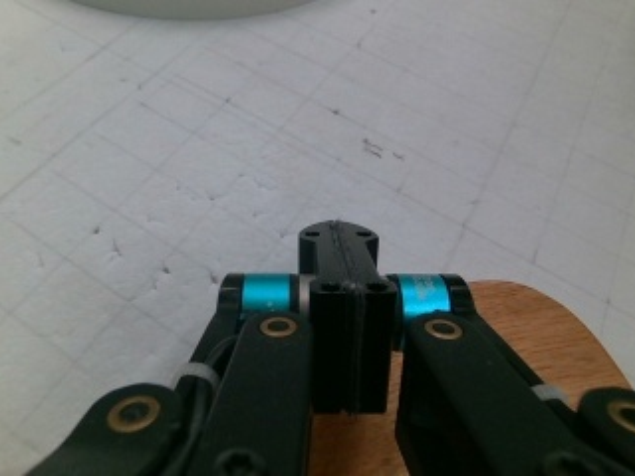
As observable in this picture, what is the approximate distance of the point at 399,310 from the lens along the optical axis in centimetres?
7.8

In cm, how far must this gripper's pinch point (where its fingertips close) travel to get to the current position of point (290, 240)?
2.2

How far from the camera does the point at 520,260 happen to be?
0.458ft

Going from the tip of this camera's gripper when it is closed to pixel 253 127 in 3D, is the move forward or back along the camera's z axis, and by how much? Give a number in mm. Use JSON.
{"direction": "forward", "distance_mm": 39}

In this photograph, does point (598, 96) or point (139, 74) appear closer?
point (139, 74)

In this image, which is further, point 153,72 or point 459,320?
point 153,72

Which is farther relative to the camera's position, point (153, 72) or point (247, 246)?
point (153, 72)

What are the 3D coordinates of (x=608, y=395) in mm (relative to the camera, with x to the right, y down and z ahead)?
(37, 20, 57)

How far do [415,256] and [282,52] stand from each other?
10.1 cm

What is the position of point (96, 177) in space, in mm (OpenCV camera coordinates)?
(-71, -19, 134)

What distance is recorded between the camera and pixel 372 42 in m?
0.186

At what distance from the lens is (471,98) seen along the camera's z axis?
0.176 m

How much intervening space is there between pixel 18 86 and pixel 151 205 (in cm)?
7.4

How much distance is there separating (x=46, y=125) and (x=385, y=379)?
0.453ft

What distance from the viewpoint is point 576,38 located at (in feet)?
0.678

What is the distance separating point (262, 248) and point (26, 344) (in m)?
0.067

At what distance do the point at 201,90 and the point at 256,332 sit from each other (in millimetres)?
122

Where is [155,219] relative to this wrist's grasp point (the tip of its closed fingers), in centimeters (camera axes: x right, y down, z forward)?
(-5.2, -1.3, 1.5)

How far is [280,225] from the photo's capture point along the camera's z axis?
0.134 m

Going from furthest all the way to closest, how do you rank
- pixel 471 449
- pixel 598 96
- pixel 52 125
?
pixel 598 96, pixel 52 125, pixel 471 449

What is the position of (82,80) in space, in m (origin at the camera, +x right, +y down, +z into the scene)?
(-0.087, -0.058, 0.154)

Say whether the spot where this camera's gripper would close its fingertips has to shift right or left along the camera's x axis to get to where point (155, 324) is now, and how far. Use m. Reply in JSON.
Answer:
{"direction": "left", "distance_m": 0.046}

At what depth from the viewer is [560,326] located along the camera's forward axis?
10.4cm

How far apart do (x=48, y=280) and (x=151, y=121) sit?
0.211 ft

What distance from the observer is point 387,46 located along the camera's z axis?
18.6cm

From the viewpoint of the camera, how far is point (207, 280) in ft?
0.399

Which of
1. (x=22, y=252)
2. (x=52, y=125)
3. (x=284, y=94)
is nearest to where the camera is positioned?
(x=22, y=252)
